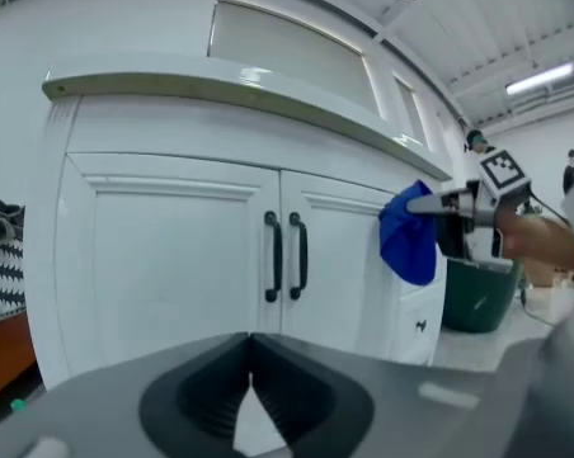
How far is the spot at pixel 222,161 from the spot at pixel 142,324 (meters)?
Best guess: 0.227 m.
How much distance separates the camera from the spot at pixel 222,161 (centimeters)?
Roughly 23.4 cm.
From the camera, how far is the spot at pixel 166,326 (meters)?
0.179 m or so.
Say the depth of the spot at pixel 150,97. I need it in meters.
I'd estimate 0.185 m.
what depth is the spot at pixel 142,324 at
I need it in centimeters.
I'd say 16.5 cm.
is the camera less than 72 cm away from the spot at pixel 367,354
yes
